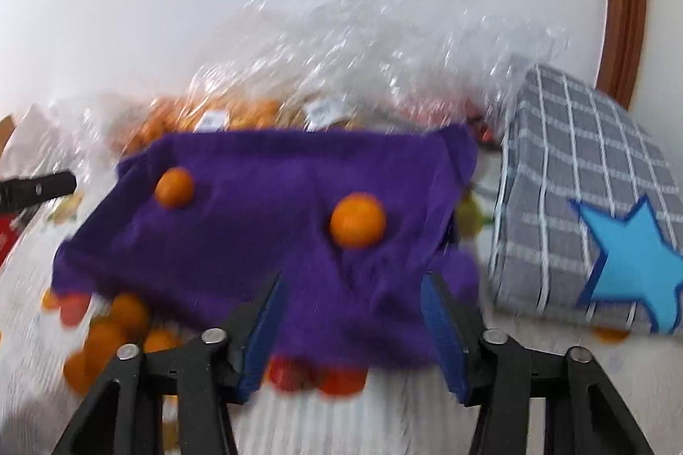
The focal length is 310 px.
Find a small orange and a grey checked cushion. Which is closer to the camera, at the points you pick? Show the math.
Small orange: at (358, 223), depth: about 21.1 cm
Grey checked cushion: at (569, 143), depth: about 25.3 cm
Compare the depths: 21.1 < 25.3
Closer to the camera: small orange
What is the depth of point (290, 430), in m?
0.129
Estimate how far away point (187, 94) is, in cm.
39.3
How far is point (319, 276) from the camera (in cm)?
20.4
